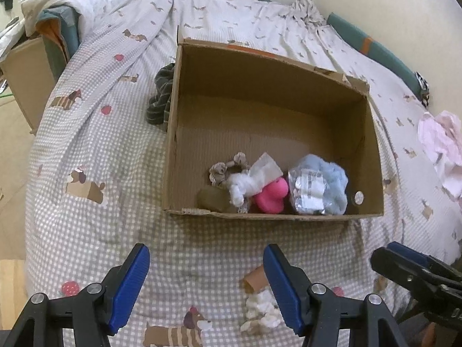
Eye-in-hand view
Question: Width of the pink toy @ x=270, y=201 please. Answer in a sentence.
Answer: The breadth of the pink toy @ x=270, y=201 is about 4.4 centimetres.

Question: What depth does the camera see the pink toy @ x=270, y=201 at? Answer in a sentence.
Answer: The distance from the camera to the pink toy @ x=270, y=201 is 25.5 centimetres.

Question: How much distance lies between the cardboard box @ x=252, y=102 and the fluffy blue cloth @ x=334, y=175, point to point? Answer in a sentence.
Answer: A string stretched from the cardboard box @ x=252, y=102 to the fluffy blue cloth @ x=334, y=175 would measure 16.5 centimetres.

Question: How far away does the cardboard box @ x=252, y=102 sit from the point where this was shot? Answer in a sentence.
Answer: The cardboard box @ x=252, y=102 appears at a camera distance of 30.5 centimetres.

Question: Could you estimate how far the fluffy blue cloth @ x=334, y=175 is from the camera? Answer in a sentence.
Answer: The range from the camera to the fluffy blue cloth @ x=334, y=175 is 24.7 centimetres.

